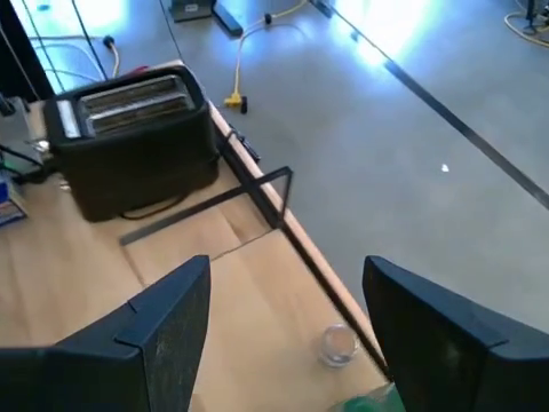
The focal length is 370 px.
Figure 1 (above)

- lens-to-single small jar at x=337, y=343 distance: 416 millimetres
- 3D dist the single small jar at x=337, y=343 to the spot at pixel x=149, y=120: 365 millimetres
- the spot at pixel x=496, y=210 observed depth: 1659 millimetres
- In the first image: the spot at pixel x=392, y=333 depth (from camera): 89 millimetres
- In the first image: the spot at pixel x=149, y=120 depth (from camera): 485 millimetres
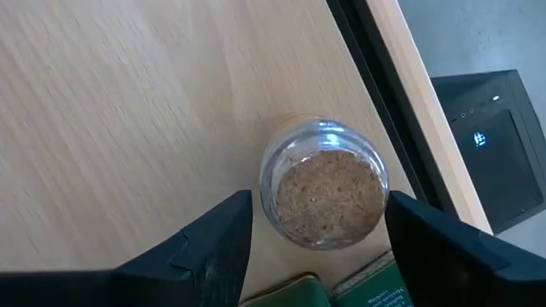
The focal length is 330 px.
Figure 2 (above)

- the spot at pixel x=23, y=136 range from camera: 144 millimetres
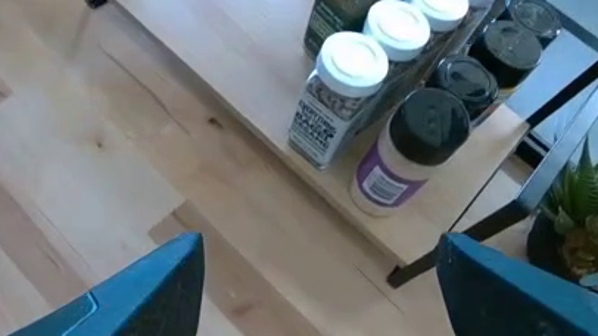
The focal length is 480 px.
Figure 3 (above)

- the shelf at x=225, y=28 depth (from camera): 436 millimetres
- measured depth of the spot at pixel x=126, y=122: 424 millimetres
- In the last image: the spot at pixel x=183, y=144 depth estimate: 426 millimetres
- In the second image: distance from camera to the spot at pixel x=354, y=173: 88 millimetres
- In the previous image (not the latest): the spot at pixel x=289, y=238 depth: 93 millimetres
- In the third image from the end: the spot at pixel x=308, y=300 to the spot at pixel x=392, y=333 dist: 399 millimetres
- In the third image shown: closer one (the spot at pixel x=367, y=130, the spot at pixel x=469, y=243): the spot at pixel x=469, y=243
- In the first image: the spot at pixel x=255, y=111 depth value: 1911 millimetres
